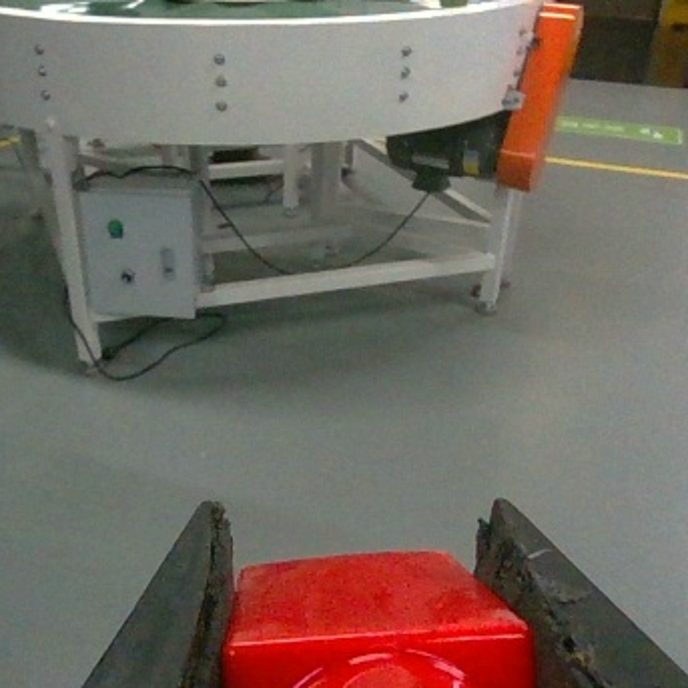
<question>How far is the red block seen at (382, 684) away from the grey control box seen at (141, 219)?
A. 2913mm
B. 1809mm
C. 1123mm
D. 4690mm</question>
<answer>B</answer>
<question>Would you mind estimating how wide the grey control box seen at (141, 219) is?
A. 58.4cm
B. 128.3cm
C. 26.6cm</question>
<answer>C</answer>
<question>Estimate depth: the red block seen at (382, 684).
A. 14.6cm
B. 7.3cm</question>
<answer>B</answer>
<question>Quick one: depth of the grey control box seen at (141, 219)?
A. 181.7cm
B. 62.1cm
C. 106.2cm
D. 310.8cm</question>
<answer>A</answer>
